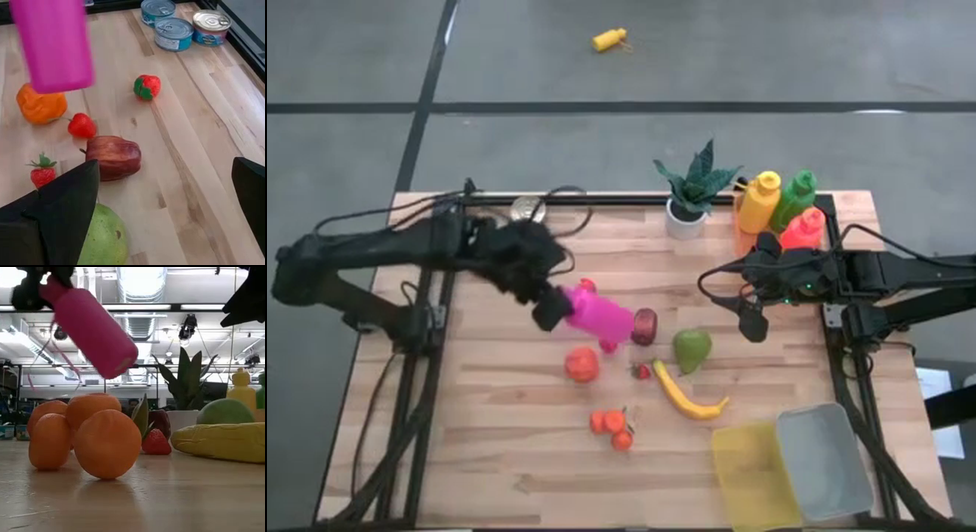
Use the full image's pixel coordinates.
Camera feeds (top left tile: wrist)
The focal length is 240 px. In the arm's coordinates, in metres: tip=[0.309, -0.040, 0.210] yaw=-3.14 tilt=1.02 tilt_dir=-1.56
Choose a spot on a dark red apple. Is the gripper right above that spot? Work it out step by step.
Dark red apple: at (114, 156)
Where the gripper would land: (160, 262)
Offset right in the picture ≈ -0.058 m
Offset up in the picture ≈ 0.110 m
Picture right, in the arm's axes = (cos(yaw), sin(yaw)) = (cos(-3.14), sin(-3.14)) = (-1.000, -0.002)
Picture up, in the arm's axes = (-sin(yaw), cos(yaw)) = (0.002, -1.000)
Move = offset right × picture right + offset up × picture up = -0.058 × (-1.000, -0.002) + 0.110 × (0.002, -1.000) = (0.058, -0.110) m
Goal = tip + move = (0.309, -0.040) + (0.058, -0.110) = (0.367, -0.150) m
Length of the move = √(0.058² + (-0.110)²) = 0.124 m
Lined up (within 0.02 m)? 0.124 ≥ 0.02, so no
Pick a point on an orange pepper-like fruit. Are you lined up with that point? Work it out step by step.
Orange pepper-like fruit: at (40, 104)
Where the gripper would land: (160, 262)
Offset right in the picture ≈ -0.177 m
Offset up in the picture ≈ 0.199 m
Picture right, in the arm's axes = (cos(yaw), sin(yaw)) = (cos(-3.14), sin(-3.14)) = (-1.000, -0.002)
Picture up, in the arm's axes = (-sin(yaw), cos(yaw)) = (0.002, -1.000)
Move = offset right × picture right + offset up × picture up = -0.177 × (-1.000, -0.002) + 0.199 × (0.002, -1.000) = (0.177, -0.199) m
Goal = tip + move = (0.309, -0.040) + (0.177, -0.199) = (0.486, -0.239) m
Length of the move = √(0.177² + (-0.199)²) = 0.266 m
Lined up (within 0.02 m)? 0.266 ≥ 0.02, so no
